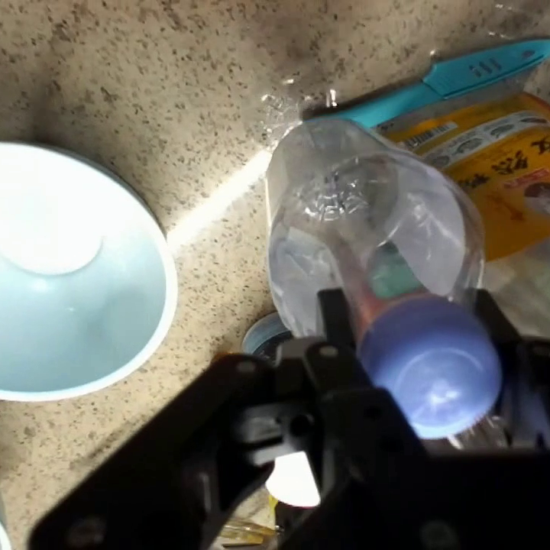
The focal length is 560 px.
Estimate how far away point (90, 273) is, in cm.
42.8
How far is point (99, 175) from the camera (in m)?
0.316
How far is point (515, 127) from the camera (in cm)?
37.8
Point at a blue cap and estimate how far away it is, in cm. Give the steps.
Location: (429, 357)
Opposite edges: (389, 308), (481, 417)
Size in the image = √((481 - 389)² + (417 - 308)²) = 143 px
Actual size ≈ 3.5 cm
Distance from the camera = focal length · actual size / size in the image = 560 · 3.5 / 143 = 13.7 cm
